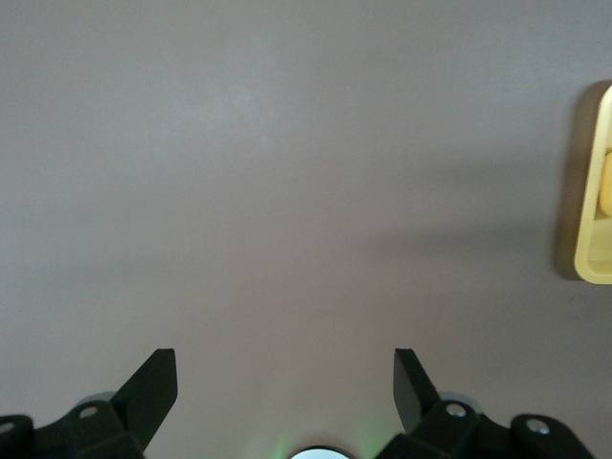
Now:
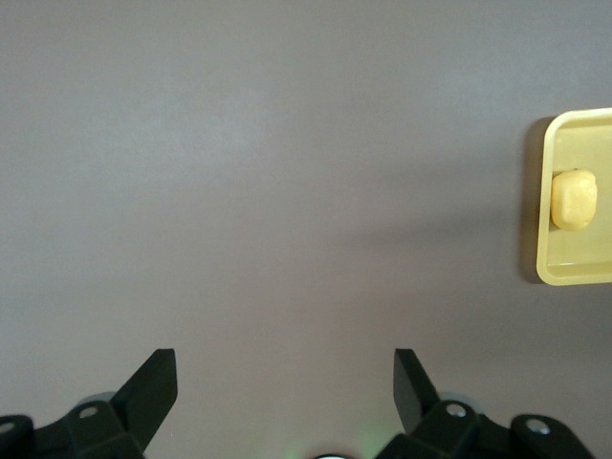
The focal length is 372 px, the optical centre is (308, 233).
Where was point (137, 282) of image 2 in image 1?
[127, 249]
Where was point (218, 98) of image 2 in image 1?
[217, 47]
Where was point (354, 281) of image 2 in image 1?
[359, 263]
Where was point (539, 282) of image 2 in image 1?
[577, 279]
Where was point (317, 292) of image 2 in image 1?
[318, 272]
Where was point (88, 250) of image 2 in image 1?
[78, 211]
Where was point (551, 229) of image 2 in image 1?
[597, 218]
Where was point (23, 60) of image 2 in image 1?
out of view
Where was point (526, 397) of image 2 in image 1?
[549, 409]
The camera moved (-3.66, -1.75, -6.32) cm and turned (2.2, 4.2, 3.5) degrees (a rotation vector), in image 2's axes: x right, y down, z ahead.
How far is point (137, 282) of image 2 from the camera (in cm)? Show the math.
In image 1: (127, 249)
Lens distortion: small
Corrected for the turn = (127, 249) rotated by (-2.2, -4.2, -3.5) degrees = (93, 277)
Parallax in x = 93 - 137 = -44 px
Pixels from centre = 93 - 308 = -215 px
Depth = (focal length · move right - pixels from centre · move ahead) / parallax = (372 · (-3.66) - (-215) · (-6.32)) / (-44) = (-1361.52 - 1358.8) / (-44) = -2720.32 / (-44) = 61.8 cm
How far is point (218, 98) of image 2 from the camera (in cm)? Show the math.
In image 1: (217, 47)
Lens distortion: small
Corrected for the turn = (217, 47) rotated by (-2.2, -4.2, -3.5) degrees = (179, 67)
Parallax in x = 179 - 218 = -39 px
Pixels from centre = 179 - 308 = -129 px
Depth = (focal length · move right - pixels from centre · move ahead) / parallax = (372 · (-3.66) - (-129) · (-6.32)) / (-39) = (-1361.52 - 815.28) / (-39) = -2176.8 / (-39) = 55.8 cm
